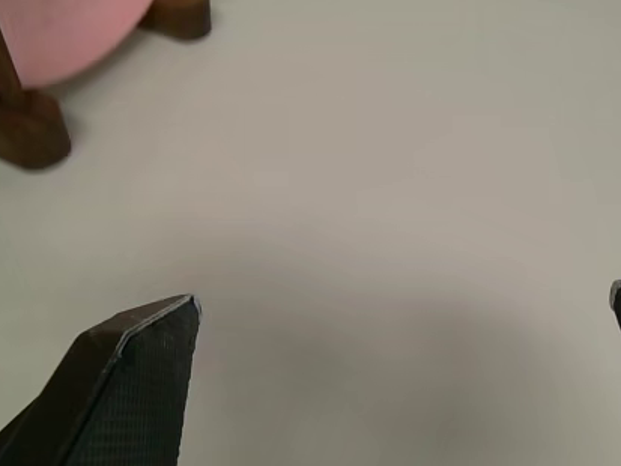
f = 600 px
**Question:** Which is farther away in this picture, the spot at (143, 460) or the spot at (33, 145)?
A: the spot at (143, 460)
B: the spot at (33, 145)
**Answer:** B

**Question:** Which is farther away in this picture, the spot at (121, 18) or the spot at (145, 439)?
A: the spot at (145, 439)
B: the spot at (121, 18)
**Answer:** B

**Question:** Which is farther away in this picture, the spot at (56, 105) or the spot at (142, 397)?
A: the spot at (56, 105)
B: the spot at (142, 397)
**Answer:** A

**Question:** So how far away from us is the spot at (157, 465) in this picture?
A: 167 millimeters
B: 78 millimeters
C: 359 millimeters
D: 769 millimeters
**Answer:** B

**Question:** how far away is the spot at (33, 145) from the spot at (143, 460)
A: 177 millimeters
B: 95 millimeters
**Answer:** A

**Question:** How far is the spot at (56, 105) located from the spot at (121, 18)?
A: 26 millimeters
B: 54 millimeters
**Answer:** B

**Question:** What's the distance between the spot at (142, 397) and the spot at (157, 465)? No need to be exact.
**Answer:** 10 millimeters

